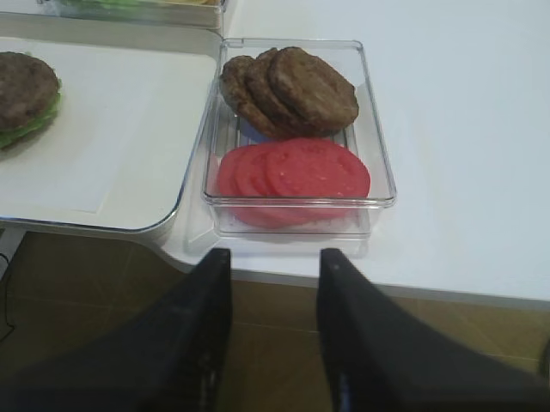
Q1. how do i move the hand so it points straight at the patty at (29, 83), left/right and up/down
(in centimetres)
A1. 20.6 centimeters to the left, then 2.3 centimeters up

Q2. How far is it, along the gripper's heading, from the fingertips to the patty at (29, 83) (centimetres)?
A2. about 26.1 centimeters

